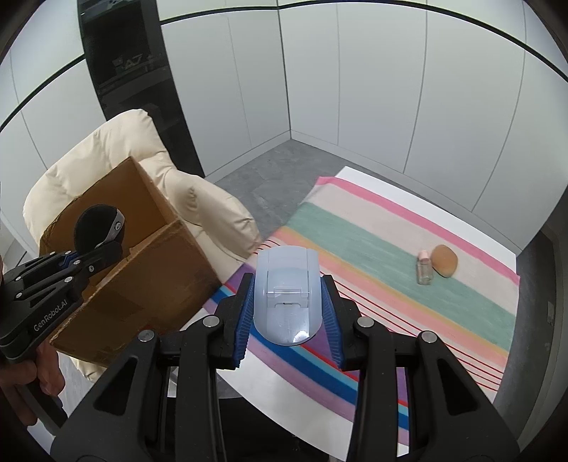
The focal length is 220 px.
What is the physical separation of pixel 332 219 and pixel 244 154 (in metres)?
1.111

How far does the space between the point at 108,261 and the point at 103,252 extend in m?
0.011

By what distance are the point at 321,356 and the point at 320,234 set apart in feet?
0.733

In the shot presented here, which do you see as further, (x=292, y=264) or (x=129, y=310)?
(x=129, y=310)

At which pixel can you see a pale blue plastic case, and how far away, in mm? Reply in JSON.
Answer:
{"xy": [287, 295], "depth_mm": 109}

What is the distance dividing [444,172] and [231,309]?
121.6 cm

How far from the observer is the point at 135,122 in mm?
462

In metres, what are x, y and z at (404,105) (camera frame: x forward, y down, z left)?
(0.844, -0.582, -0.593)

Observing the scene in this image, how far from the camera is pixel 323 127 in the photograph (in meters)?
1.338

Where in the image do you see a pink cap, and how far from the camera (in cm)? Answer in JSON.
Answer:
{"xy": [423, 255], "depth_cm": 33.5}

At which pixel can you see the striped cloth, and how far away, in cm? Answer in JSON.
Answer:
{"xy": [373, 231], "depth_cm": 40.8}

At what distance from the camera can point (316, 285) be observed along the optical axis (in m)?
0.113

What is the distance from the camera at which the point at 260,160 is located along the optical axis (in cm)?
144.7

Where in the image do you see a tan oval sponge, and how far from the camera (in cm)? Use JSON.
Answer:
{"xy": [444, 265], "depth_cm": 31.7}

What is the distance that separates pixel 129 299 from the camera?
21.9cm

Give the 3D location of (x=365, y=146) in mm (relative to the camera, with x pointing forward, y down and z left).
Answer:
(1192, -459, -484)

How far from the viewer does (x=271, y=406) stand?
0.224 metres

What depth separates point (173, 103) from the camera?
862mm

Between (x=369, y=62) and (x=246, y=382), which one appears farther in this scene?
(x=369, y=62)

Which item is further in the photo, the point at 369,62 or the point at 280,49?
the point at 280,49

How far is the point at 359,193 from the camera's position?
0.483 metres
